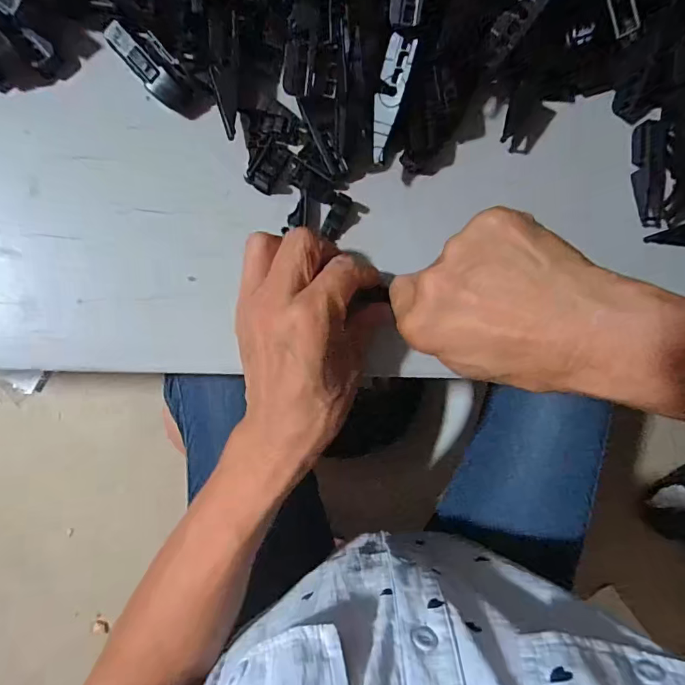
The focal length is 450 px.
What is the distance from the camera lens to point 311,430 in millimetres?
237

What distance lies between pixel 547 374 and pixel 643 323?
42 mm

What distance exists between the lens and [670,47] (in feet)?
0.91

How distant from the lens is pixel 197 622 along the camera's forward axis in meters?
0.26

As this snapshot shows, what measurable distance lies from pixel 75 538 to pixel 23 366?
0.65 meters

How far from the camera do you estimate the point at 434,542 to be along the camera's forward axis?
0.37 m

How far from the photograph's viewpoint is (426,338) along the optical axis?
213 mm

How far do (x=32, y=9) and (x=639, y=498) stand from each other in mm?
528

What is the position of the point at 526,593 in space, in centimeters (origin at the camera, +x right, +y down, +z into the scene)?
(11.6, 15.8, 28.4)

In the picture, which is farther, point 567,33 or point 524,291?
point 567,33

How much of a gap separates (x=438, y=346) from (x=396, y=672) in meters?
0.16

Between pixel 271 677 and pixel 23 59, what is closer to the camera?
pixel 271 677

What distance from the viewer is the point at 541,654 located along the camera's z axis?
21.3 centimetres

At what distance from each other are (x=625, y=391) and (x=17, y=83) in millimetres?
353

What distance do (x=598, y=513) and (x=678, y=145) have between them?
303mm

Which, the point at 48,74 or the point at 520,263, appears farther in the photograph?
the point at 48,74

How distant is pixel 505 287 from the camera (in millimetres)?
199

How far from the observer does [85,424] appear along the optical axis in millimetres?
792

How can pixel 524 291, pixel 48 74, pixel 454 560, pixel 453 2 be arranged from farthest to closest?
pixel 454 560 > pixel 48 74 > pixel 453 2 > pixel 524 291

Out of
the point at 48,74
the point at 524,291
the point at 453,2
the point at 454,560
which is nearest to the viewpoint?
the point at 524,291

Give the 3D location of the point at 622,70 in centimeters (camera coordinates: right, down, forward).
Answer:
(17.9, -17.4, 28.7)

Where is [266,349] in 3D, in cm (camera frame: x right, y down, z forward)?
(-3.8, 0.3, 22.6)

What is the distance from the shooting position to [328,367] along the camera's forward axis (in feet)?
0.75
